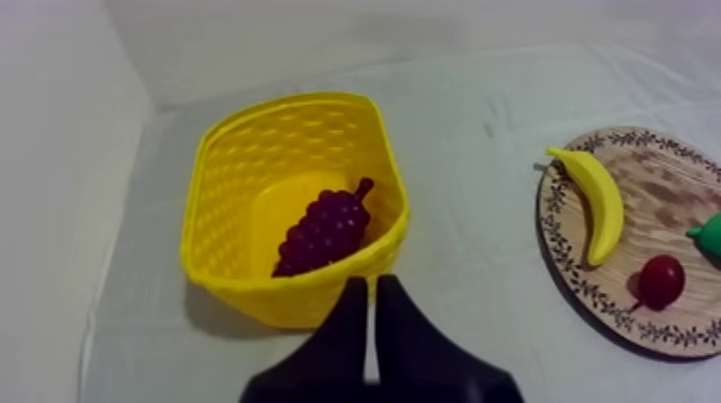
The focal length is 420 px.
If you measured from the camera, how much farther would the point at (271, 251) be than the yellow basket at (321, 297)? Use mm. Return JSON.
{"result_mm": 134}
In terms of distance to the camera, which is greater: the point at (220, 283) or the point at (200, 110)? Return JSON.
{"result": "point at (200, 110)"}
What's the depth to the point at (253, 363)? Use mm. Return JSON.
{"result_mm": 368}
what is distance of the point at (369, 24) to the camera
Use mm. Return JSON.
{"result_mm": 610}
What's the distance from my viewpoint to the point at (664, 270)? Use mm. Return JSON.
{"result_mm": 313}
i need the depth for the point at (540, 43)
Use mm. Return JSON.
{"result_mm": 643}
